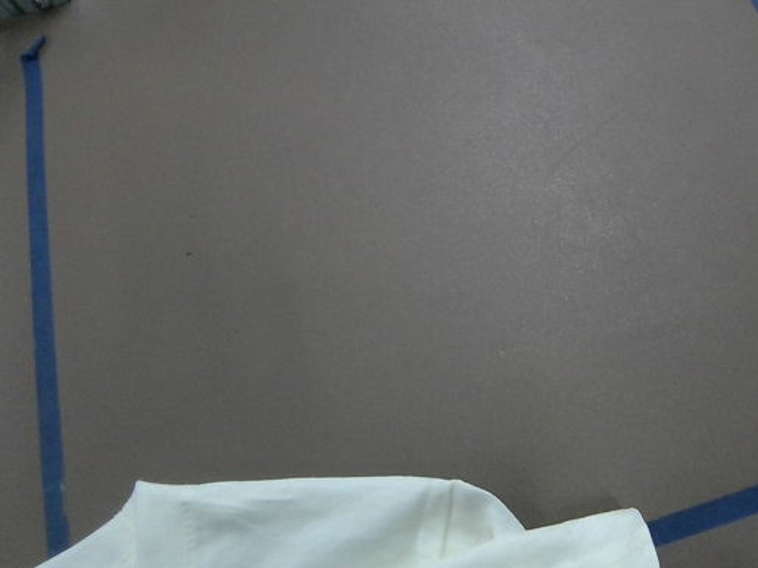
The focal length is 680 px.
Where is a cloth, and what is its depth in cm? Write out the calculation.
Location: (377, 549)
Endpoints: (66, 550), (654, 550)
Apparent size = 654 - 66 = 588 px
True size ~ 23.9 cm
Distance from the camera = focal length * true size / apparent size = 680 * 23.9 / 588 = 27.6 cm
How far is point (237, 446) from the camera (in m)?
0.296
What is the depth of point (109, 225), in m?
0.345
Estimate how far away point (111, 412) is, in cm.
30.7
